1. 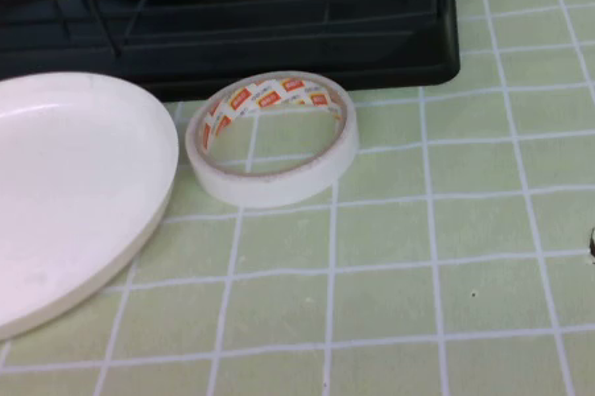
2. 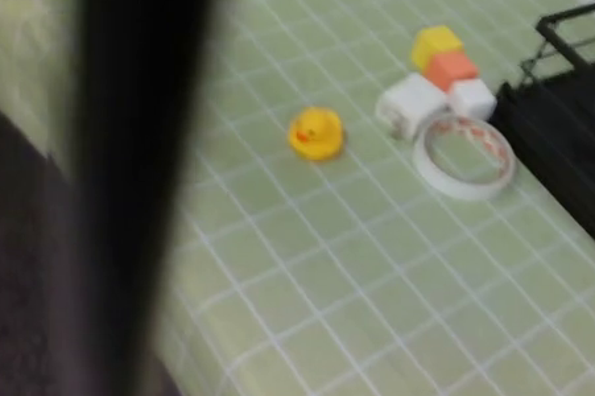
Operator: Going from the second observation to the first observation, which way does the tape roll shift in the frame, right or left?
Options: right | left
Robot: left
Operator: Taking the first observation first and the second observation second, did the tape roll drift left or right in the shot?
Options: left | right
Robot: right
